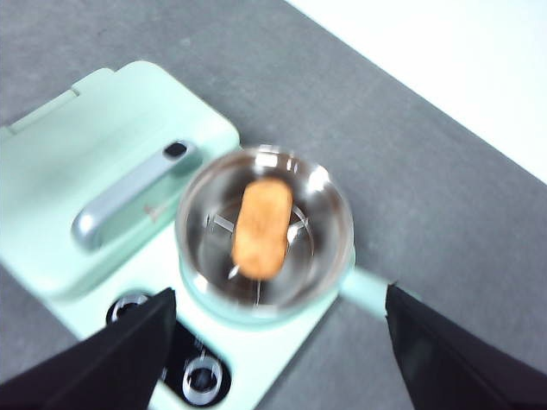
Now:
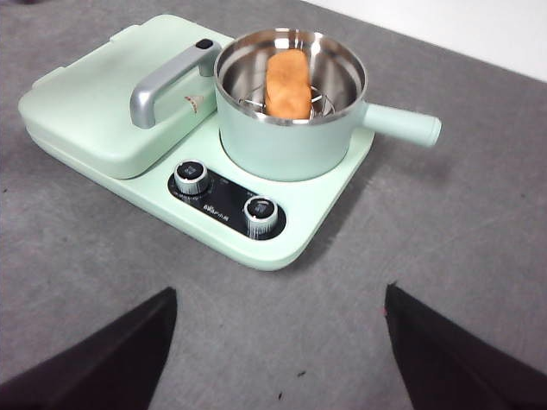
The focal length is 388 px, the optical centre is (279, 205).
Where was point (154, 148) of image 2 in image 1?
[96, 273]
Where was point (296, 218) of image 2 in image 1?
[242, 381]
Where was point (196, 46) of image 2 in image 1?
[164, 151]
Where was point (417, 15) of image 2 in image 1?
[442, 83]
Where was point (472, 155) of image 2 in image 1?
[455, 286]
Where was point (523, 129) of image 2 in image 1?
[518, 257]
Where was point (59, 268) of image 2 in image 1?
out of view
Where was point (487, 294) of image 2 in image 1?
out of view
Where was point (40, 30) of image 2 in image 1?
[1, 22]
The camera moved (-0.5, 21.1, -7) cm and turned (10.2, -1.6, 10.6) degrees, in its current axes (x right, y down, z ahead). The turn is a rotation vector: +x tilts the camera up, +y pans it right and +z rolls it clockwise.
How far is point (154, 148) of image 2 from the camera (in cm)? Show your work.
Same point in image 1: (96, 273)
Lens distortion: small
Without the rotation = (96, 273) rotated by (-10.2, 1.6, -10.6) degrees = (122, 379)
Shift in y = 379 − 148 = 231 px
Pixels from centre = 379 − 205 = 174 px
Depth = (focal length × move down − pixels from centre × move ahead) / shift = (388 × 21.1 − 174 × (-7)) / 231 = (8186.8 − (-1218)) / 231 = 9404.8 / 231 = 40.7 cm
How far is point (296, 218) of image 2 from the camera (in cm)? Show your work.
Same point in image 1: (242, 381)
Lens distortion: small
Without the rotation = (242, 381) rotated by (-10.2, 1.6, -10.6) degrees = (293, 475)
Shift in y = 475 − 218 = 257 px
Pixels from centre = 475 − 205 = 270 px
Depth = (focal length × move down − pixels from centre × move ahead) / shift = (388 × 21.1 − 270 × (-7)) / 257 = (8186.8 − (-1890)) / 257 = 10076.8 / 257 = 39.2 cm
